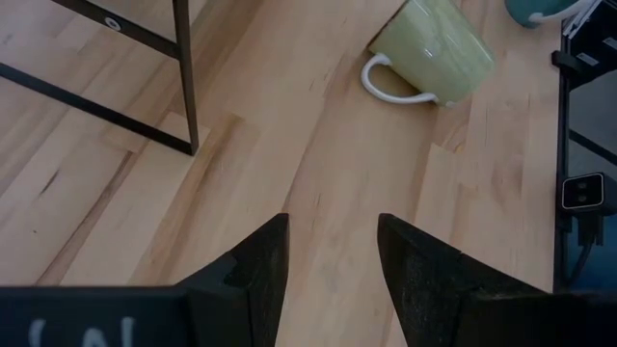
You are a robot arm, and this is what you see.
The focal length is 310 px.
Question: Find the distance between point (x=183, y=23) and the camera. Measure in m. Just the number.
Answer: 0.148

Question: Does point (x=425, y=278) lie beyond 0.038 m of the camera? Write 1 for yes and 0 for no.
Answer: 1

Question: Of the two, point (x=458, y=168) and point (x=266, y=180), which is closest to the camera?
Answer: point (x=266, y=180)

